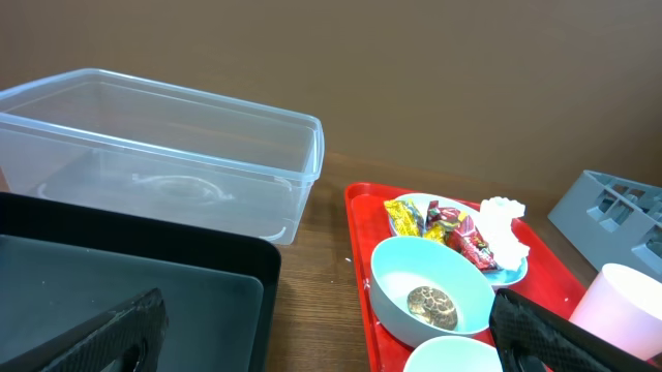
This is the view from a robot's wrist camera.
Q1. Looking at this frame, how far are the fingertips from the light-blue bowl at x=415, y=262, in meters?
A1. 0.281 meters

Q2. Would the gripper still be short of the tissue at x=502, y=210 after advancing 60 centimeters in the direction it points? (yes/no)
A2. No

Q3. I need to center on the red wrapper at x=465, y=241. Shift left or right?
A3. Right

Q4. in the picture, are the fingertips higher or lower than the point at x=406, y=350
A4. Higher

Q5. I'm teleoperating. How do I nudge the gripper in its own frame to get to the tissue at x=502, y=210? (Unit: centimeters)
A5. 23.4 centimeters right, 15.8 centimeters down, 32.7 centimeters forward

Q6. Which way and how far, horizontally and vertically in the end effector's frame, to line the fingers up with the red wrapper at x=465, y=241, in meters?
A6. 0.163 meters right, 0.166 meters down

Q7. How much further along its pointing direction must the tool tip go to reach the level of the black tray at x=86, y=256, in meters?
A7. 0.164 meters

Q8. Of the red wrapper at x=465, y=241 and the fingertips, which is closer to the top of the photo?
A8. The red wrapper at x=465, y=241

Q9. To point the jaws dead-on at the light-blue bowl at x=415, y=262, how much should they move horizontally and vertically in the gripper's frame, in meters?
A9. 0.090 meters right, 0.158 meters down

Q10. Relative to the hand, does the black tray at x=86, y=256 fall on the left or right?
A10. Left

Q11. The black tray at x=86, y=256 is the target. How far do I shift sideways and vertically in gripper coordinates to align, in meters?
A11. 0.216 meters left, 0.112 meters down

